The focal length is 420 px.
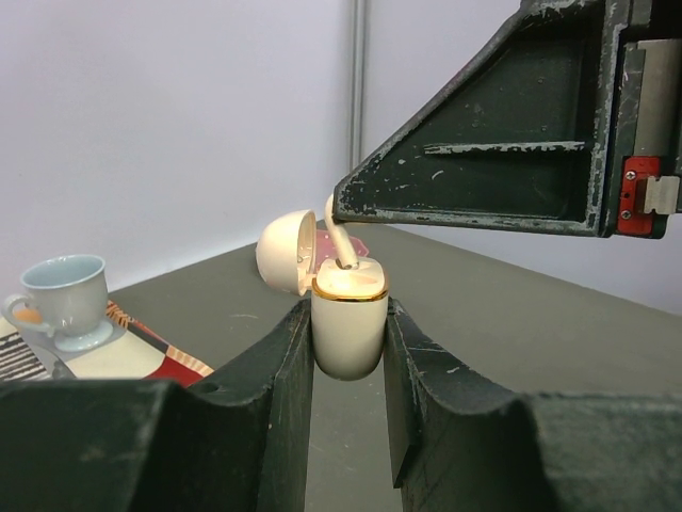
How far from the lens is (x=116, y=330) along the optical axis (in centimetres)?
53.1

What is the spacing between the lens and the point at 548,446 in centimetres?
3.2

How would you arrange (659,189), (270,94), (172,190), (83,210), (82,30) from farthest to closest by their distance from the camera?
(270,94)
(172,190)
(83,210)
(82,30)
(659,189)

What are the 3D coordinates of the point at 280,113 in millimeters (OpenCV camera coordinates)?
(-129, -280, 815)

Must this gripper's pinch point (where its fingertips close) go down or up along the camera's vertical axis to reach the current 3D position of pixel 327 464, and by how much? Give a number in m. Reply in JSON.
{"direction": "down", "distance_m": 0.165}

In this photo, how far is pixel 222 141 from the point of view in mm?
737

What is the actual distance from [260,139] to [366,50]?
321mm

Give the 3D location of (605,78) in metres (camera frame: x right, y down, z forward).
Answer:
(0.066, -0.046, 0.105)

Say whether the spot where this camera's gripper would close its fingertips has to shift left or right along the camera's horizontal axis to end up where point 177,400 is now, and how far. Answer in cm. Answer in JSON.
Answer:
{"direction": "left", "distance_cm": 1.6}

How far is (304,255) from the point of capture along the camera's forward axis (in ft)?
0.418

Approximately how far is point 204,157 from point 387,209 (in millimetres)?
654

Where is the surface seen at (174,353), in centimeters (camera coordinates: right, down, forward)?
(-19.4, 10.9, 46.7)

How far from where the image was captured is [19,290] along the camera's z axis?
0.567m

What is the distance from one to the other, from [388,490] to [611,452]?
36.5cm

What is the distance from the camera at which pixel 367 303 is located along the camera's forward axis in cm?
11.2

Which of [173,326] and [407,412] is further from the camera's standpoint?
[173,326]

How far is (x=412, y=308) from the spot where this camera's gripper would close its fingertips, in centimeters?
47.6

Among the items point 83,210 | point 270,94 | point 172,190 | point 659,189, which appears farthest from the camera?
point 270,94

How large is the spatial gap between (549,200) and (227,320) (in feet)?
1.671

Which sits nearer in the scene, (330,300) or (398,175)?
(330,300)

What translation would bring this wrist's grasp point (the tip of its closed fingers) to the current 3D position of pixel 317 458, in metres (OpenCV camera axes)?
(-0.028, 0.163, 0.226)

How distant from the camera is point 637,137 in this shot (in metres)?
0.106

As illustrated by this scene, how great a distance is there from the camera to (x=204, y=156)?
71.9 cm

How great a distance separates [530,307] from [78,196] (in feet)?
2.230

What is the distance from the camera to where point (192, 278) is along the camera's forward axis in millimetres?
678

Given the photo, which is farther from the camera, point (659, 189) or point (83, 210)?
point (83, 210)

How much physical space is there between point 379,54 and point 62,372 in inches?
31.51
